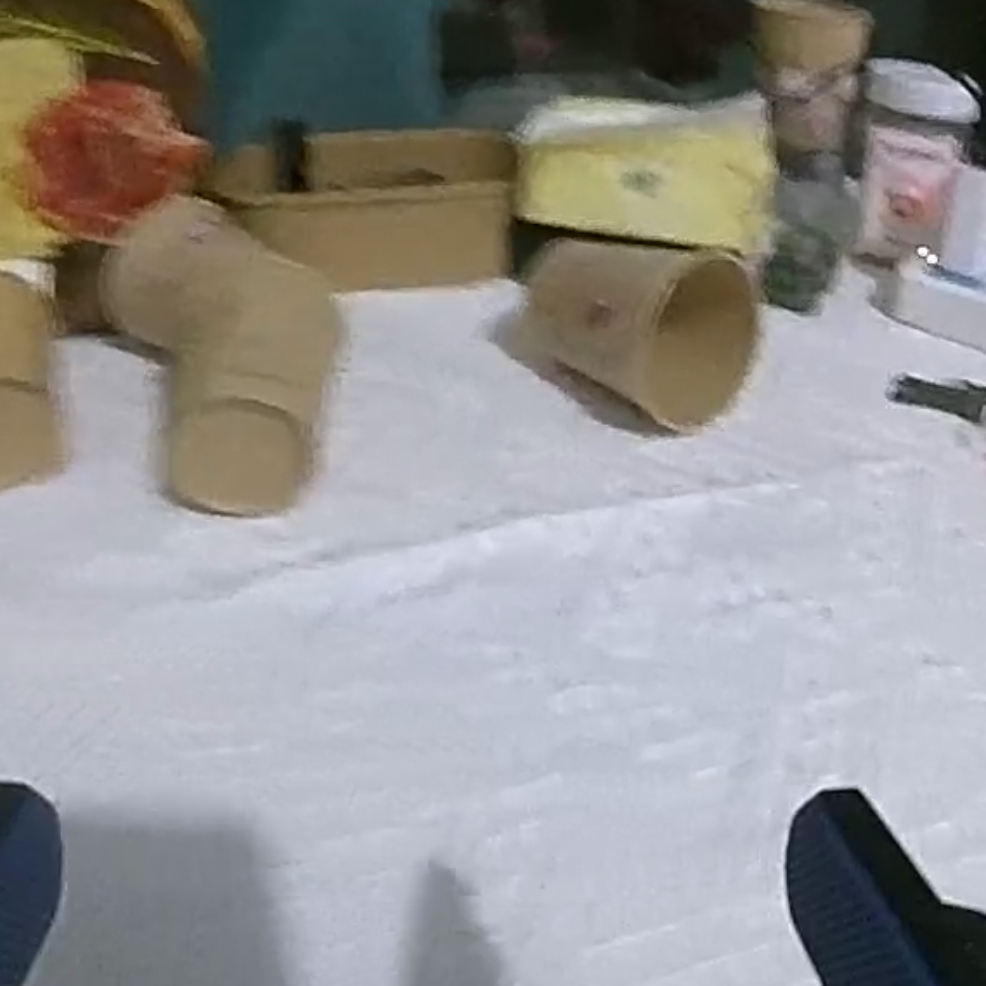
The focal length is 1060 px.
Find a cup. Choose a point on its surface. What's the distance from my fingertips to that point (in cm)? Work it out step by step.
Where the fingertips would meet: at (427, 796), depth ≈ 12.9 cm
Cup: at (655, 324), depth ≈ 42.6 cm
Ahead = object depth - fingertip depth = 42.6 - 12.9 = 29.7 cm
Right of the fingertips ≈ 9.7 cm
Down from the fingertips ≈ -11.0 cm
Straight-line distance = √(ahead² + right² + down²) = √(29.7² + 9.7² + (-11.0)²) = 33.1 cm
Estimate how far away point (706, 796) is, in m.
0.265
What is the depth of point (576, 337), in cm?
42.2
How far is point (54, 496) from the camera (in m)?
0.393
